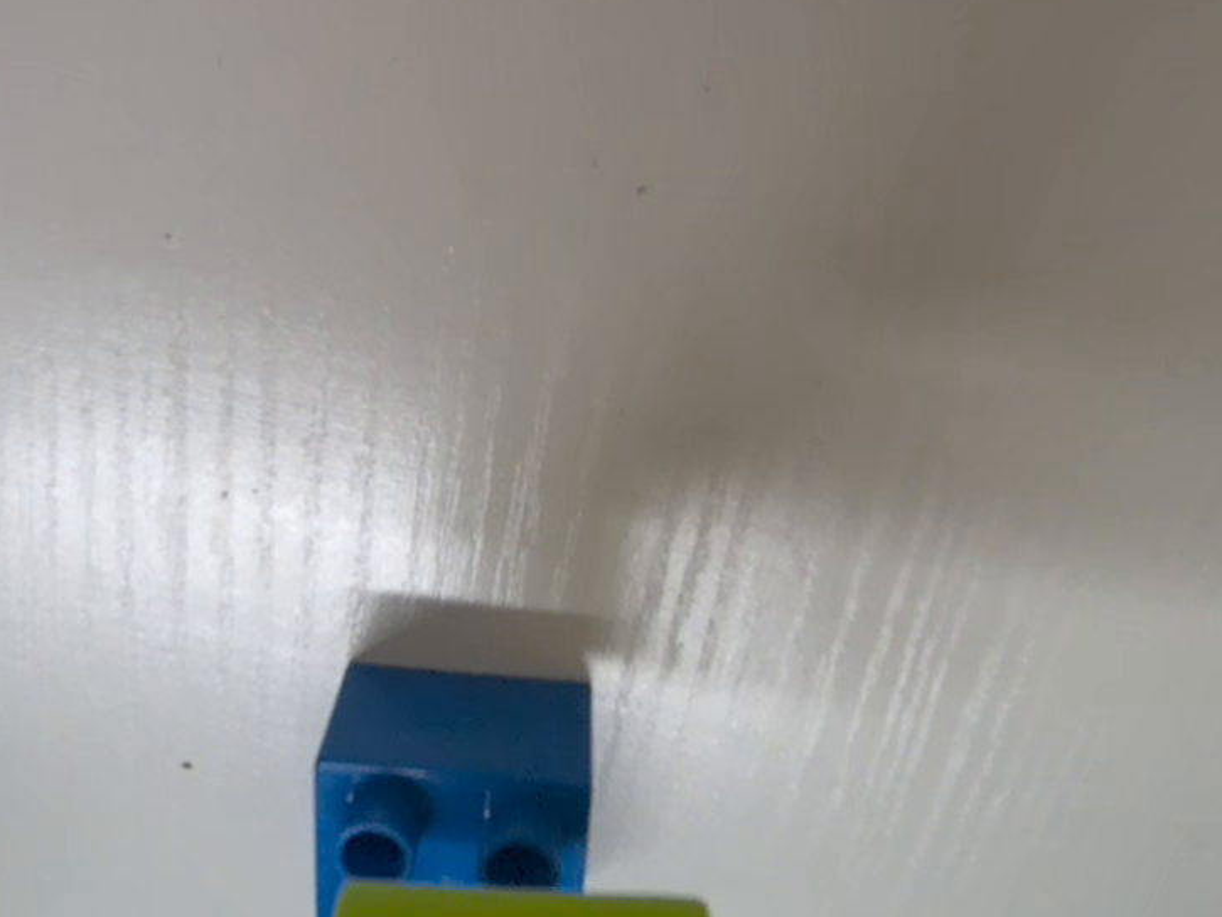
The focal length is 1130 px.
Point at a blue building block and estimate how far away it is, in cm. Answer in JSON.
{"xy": [452, 781], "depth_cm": 13.0}
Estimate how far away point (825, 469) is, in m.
0.137
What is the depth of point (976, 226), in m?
0.127
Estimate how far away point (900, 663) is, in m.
0.146
